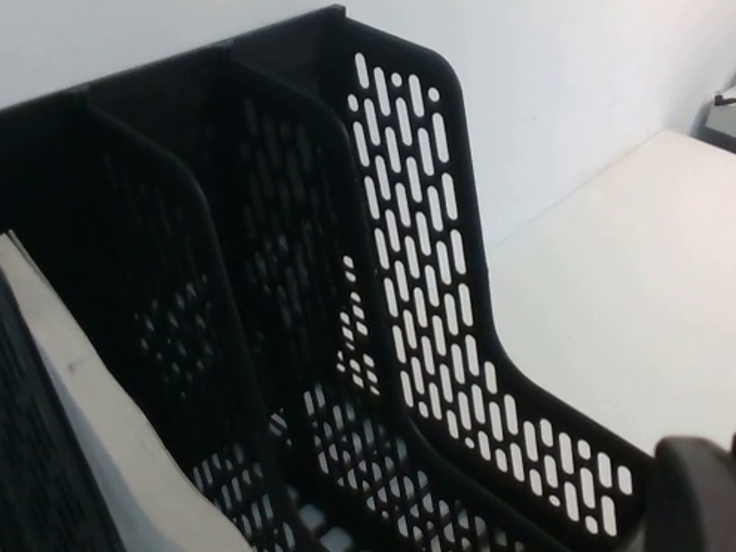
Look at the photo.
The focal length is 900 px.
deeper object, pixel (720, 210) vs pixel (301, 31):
pixel (720, 210)
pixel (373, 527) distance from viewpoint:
0.527 m
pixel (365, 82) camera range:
0.492 m
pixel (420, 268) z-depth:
0.521 m
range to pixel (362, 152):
0.516 m
